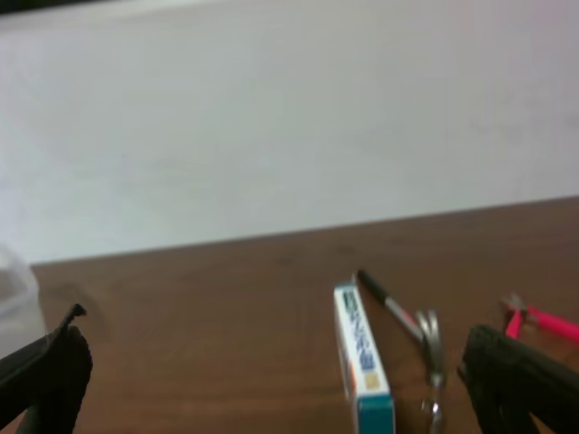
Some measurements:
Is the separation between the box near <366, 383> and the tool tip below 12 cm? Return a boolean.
false
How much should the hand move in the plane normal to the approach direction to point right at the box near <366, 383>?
right 5.8 cm and down 12.5 cm
